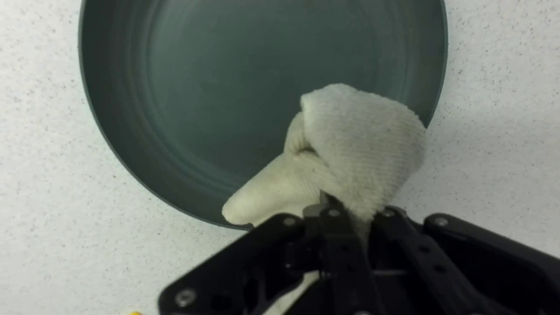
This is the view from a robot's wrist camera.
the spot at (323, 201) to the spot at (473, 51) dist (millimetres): 212
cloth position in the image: (363, 135)
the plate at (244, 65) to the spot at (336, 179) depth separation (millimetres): 110
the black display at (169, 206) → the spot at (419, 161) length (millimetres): no black display visible
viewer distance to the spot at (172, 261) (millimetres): 333
